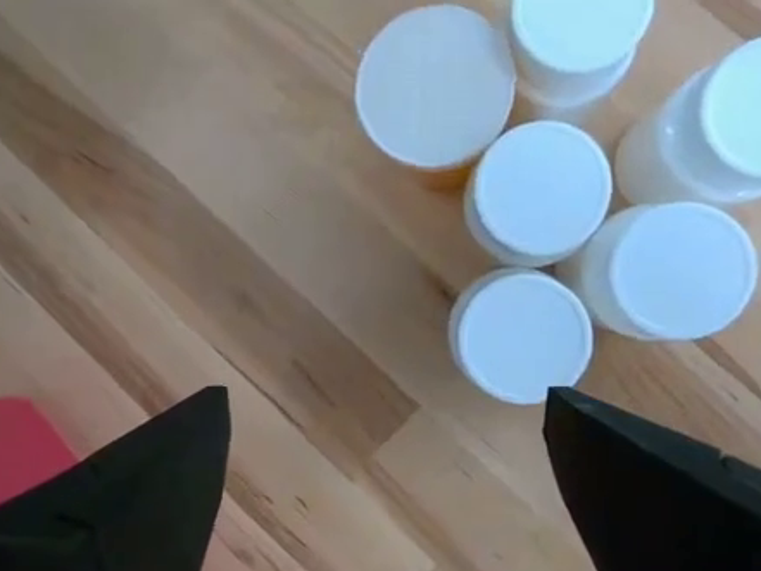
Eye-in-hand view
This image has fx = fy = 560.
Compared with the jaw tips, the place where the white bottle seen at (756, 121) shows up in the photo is higher.
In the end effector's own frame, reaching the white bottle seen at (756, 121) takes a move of 9.3 centimetres right, 5.1 centimetres up and 5.0 centimetres forward.
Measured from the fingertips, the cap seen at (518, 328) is 5.7 centimetres away.
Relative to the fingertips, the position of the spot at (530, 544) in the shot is lower.
